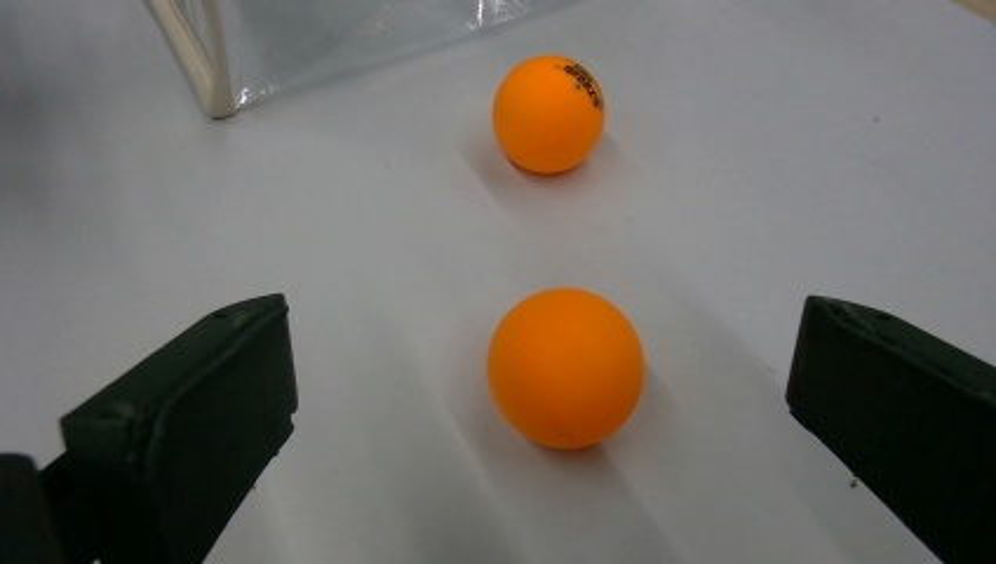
<question>What gripper opening do I need for the orange ball at pixel (564, 356)? Tell me briefly.</question>
<answer>1.4 inches wide.</answer>
<question>please estimate depth for the orange ball at pixel (564, 356)
Tell me briefly.</question>
<answer>4.5 inches from the camera.</answer>
